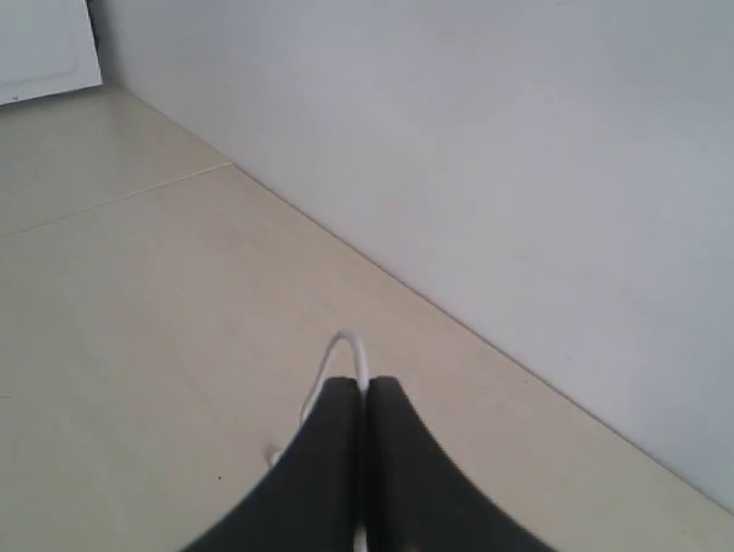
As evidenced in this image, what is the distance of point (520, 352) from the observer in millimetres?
649

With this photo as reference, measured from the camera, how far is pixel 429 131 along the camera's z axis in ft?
2.001

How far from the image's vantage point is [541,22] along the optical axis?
471mm

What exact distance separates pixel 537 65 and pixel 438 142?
140 mm

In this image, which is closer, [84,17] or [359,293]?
[359,293]

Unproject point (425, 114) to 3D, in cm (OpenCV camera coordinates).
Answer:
(5.9, -16.5, 60.5)

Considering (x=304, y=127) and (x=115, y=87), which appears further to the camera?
(x=115, y=87)

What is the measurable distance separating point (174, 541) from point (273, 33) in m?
0.576

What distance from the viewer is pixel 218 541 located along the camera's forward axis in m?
0.066

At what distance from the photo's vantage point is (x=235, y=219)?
0.841 meters

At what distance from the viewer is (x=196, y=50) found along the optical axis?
904 mm

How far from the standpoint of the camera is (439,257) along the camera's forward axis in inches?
26.79

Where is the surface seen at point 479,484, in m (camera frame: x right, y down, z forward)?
(0.099, 0.185, 0.539)

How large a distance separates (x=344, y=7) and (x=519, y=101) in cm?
23.4

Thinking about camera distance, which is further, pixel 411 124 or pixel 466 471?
pixel 411 124

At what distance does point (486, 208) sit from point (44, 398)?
468 mm

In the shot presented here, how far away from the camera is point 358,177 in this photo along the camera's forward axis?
2.399 ft

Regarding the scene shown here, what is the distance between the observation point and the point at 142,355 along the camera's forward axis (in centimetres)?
63.1

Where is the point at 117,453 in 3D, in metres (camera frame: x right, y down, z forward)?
(-0.222, 0.158, 0.538)

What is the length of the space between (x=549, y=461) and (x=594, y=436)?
59 mm

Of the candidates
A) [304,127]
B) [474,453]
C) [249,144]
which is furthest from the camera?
[249,144]

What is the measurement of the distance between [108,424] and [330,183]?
0.392 meters

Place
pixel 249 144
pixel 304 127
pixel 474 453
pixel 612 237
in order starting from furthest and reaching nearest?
pixel 249 144 → pixel 304 127 → pixel 474 453 → pixel 612 237
